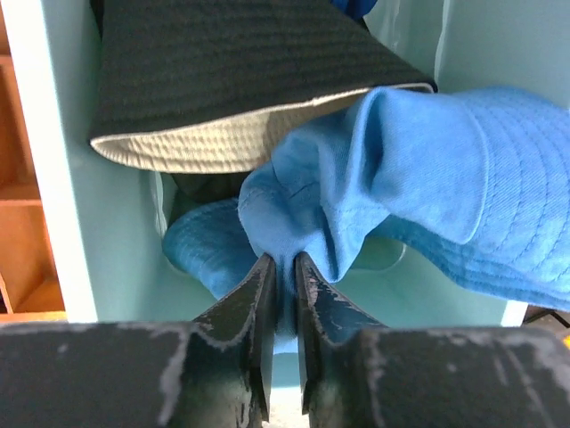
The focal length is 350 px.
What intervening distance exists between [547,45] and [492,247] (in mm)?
98

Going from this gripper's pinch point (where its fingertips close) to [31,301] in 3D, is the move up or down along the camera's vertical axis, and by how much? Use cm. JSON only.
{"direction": "down", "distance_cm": 4.7}

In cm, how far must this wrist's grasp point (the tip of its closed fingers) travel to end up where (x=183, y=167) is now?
6.5

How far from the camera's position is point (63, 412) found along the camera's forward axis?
0.095 feet

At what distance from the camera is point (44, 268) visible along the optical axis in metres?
0.275

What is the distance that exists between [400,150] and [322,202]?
0.036 meters

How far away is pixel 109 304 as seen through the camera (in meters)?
0.155

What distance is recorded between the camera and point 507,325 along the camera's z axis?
0.177 metres

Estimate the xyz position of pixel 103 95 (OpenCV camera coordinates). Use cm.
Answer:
(-6.5, -4.1, 11.9)

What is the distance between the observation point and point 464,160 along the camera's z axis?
0.116 m

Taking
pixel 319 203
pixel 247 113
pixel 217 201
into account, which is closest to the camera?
pixel 247 113

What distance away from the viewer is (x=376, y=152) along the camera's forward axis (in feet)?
0.406

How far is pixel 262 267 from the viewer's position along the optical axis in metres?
0.121

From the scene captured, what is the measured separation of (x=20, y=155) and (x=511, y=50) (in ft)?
1.030

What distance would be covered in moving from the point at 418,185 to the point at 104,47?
121 mm

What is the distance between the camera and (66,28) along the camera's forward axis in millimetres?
119

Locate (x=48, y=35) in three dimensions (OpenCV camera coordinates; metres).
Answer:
(-0.077, -0.057, 0.109)

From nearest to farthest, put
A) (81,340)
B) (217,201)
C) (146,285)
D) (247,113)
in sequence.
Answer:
(81,340)
(247,113)
(146,285)
(217,201)

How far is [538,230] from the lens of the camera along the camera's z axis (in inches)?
4.66

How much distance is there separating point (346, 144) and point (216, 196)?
0.439 ft

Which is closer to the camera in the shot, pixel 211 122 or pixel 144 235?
pixel 211 122

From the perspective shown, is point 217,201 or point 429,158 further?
point 217,201

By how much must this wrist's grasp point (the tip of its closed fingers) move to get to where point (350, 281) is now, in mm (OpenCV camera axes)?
(46, 31, 107)

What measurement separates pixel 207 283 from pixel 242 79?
127 mm

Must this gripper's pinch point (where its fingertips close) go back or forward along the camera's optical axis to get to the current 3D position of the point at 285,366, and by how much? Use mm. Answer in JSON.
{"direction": "forward", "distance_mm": 27}

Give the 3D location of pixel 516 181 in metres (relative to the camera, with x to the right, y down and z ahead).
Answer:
(0.076, -0.011, 0.116)
